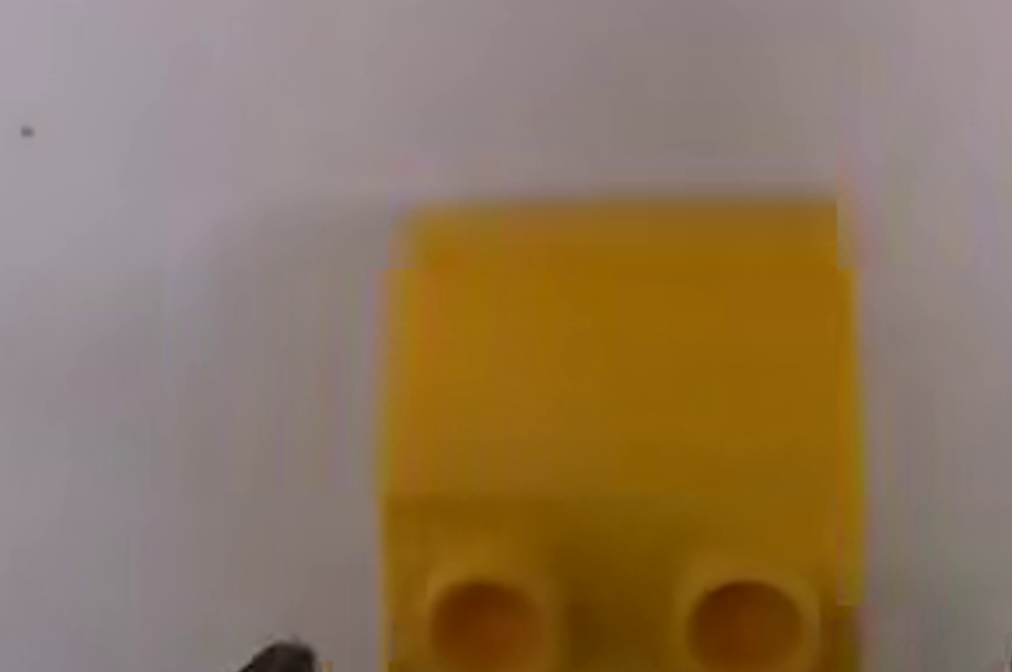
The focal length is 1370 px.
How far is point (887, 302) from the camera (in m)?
0.105
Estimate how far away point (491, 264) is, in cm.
9.4
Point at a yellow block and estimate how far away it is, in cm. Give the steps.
Location: (621, 393)
Edge pixels: (382, 609), (861, 599)
Apparent size = sqrt((861 - 382)^2 + (609 - 599)^2) = 479 px
Actual size: about 3.0 cm
Distance = focal length * actual size / apparent size = 1370 * 3.0 / 479 = 8.6 cm
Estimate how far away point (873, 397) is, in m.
0.107
